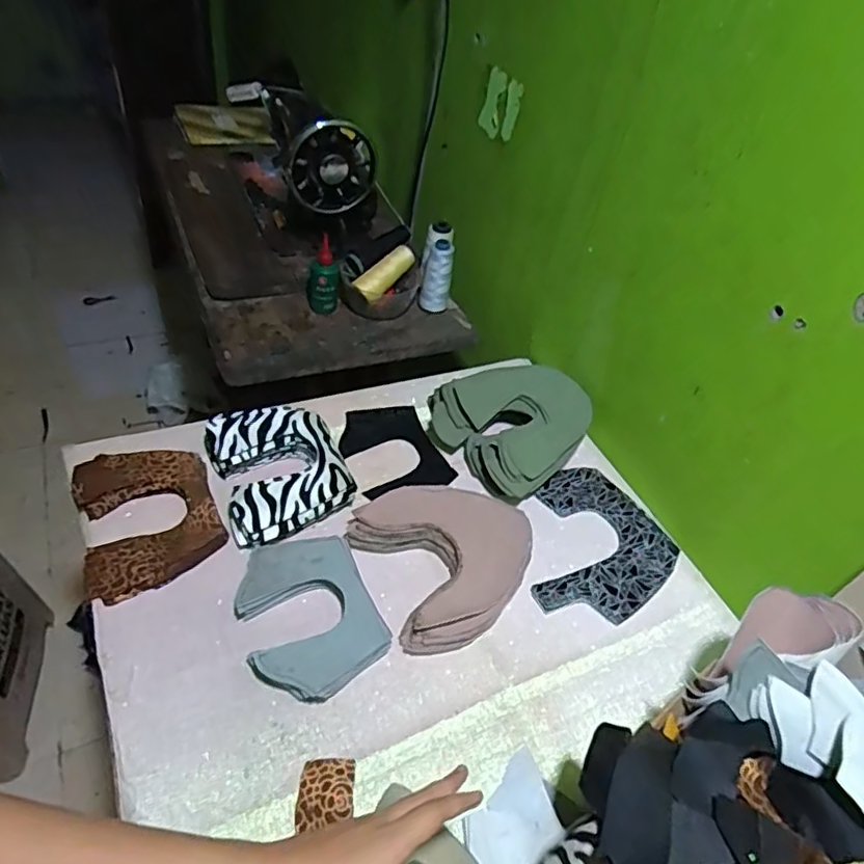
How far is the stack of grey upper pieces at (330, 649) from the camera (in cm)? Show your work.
Edge pixels: (259, 548), (332, 697)
Actual span: about 15.8 cm
Span in the image = sqrt((332 - 259)^2 + (697 - 548)^2) = 166 px
Focal length: about 620 px
Depth = focal length * actual span / span in the image = 620 * 15.8 / 166 = 59.0 cm
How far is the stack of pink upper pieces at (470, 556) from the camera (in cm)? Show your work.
Edge pixels: (345, 536), (532, 536)
Actual span: about 19.9 cm
Span in the image = 532 - 345 = 187 px
Depth = focal length * actual span / span in the image = 620 * 19.9 / 187 = 66.0 cm
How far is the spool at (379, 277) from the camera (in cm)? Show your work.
Edge pixels: (361, 295), (411, 249)
Actual span: about 10.4 cm
Span in the image = sqrt((411 - 361)^2 + (295 - 249)^2) = 68 px
Depth = focal length * actual span / span in the image = 620 * 10.4 / 68 = 94.8 cm
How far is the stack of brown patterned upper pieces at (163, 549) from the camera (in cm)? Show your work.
Edge pixels: (75, 503), (216, 505)
Actual span: about 14.7 cm
Span in the image = sqrt((216 - 75)^2 + (505 - 503)^2) = 141 px
Depth = focal length * actual span / span in the image = 620 * 14.7 / 141 = 64.6 cm
